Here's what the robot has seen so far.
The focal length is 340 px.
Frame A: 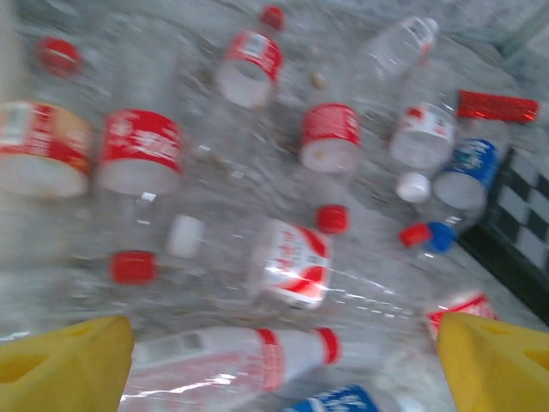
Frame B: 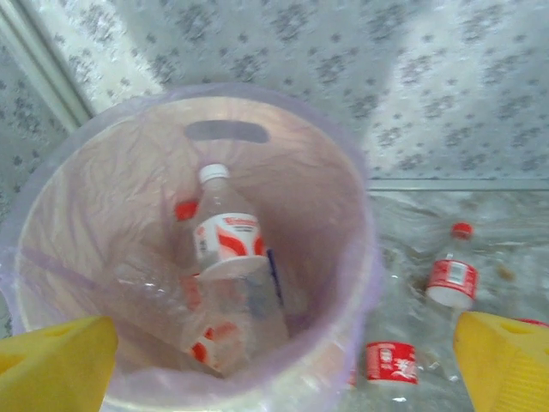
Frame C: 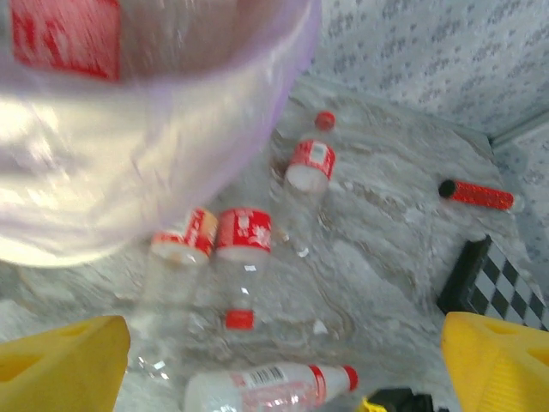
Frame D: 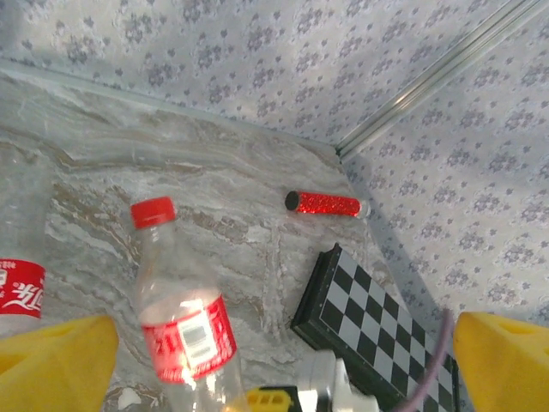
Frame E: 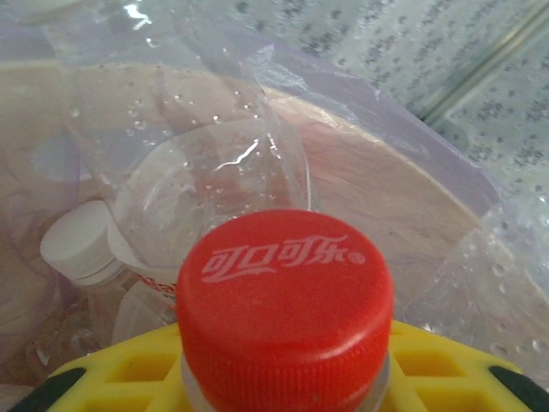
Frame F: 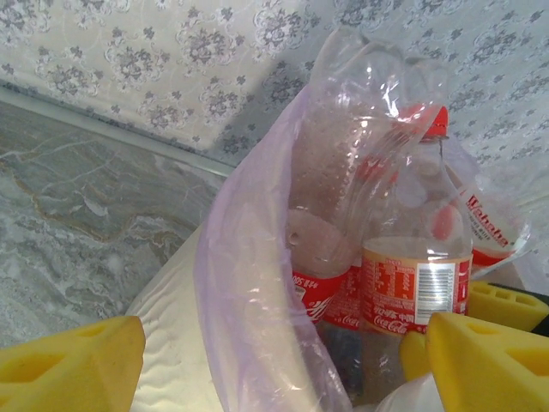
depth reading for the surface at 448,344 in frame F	3.2 in.
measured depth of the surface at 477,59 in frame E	24.6 in.
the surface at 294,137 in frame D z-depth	31.5 in.
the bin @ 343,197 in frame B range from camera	11.8 in.
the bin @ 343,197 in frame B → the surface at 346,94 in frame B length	9.9 in.
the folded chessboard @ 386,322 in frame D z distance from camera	23.0 in.
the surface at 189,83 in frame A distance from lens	14.4 in.
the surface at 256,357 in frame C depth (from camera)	15.3 in.
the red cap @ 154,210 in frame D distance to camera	9.3 in.
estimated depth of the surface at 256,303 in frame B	13.0 in.
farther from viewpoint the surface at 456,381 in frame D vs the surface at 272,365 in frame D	The surface at 456,381 in frame D.
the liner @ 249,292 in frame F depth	4.4 in.
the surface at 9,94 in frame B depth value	15.5 in.
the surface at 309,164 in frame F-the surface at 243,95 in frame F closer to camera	The surface at 309,164 in frame F.
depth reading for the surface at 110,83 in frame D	20.8 in.
